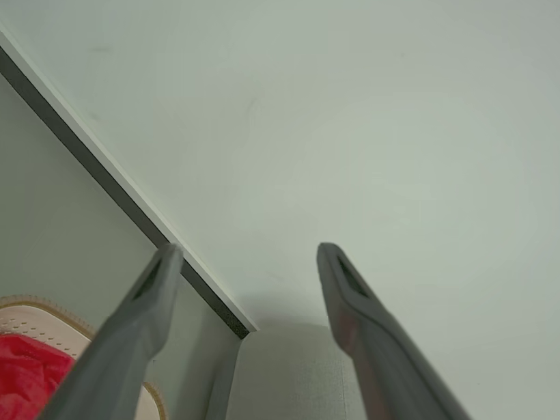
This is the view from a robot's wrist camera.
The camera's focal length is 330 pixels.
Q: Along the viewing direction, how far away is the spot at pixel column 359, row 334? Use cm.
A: 7.8 centimeters.
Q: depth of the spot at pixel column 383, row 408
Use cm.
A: 6.4 centimeters.
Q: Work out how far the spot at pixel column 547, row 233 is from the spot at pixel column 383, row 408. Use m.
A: 0.790 meters.
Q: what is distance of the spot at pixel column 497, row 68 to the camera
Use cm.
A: 53.7 centimeters.
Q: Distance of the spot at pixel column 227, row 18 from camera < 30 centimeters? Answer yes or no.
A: No.
